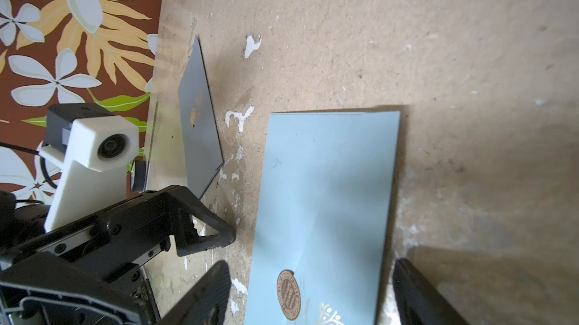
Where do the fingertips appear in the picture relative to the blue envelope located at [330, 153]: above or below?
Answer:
Below.
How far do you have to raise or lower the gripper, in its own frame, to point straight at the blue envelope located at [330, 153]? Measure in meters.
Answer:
0.026m up.
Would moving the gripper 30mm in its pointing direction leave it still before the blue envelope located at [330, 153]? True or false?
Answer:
True.
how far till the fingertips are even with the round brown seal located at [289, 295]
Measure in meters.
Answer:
0.026m.
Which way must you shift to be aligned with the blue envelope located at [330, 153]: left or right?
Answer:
Right.
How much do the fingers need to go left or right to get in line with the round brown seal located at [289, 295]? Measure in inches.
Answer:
0.6in left.
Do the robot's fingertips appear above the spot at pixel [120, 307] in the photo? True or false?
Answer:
True.
